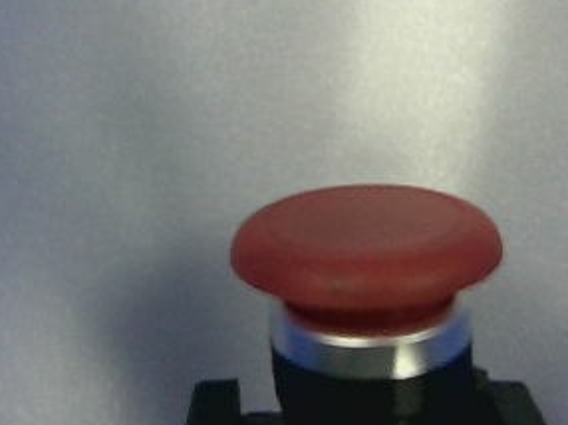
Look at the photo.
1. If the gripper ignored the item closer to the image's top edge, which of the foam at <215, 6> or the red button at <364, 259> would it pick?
the red button
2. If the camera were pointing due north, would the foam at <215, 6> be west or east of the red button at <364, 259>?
west
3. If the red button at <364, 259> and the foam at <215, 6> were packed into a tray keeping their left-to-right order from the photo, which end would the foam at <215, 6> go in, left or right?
left
